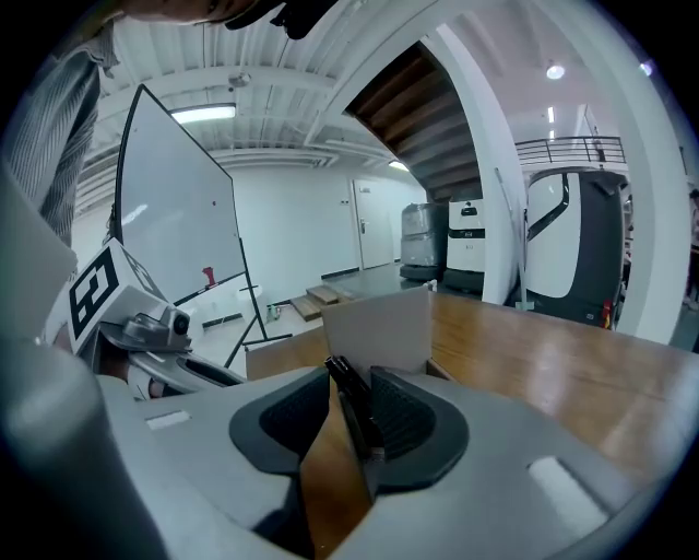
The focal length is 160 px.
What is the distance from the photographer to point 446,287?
5.662 ft

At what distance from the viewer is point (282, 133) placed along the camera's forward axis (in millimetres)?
1906

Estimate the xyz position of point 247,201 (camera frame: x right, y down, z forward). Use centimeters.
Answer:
(-166.0, -131.0, 227.7)

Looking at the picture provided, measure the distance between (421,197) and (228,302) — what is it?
5.033 m

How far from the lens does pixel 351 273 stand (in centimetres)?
331.7

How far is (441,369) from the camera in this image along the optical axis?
0.360ft

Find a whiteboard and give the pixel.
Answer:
[175,208]

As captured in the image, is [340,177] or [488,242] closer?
[488,242]

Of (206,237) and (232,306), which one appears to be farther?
(232,306)

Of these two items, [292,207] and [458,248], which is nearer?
[458,248]

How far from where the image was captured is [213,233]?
82.7 centimetres

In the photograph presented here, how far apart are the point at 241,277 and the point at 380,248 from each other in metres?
2.826

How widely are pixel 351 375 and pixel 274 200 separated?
10.055 feet

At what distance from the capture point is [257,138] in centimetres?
183.9

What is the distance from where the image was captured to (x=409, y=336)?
115 millimetres

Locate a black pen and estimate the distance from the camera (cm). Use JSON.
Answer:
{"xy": [346, 391], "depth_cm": 9.8}

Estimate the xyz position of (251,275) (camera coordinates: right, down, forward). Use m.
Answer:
(-1.608, -0.124, 2.482)

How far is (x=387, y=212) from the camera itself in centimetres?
359.2

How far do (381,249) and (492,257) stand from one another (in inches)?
116.75
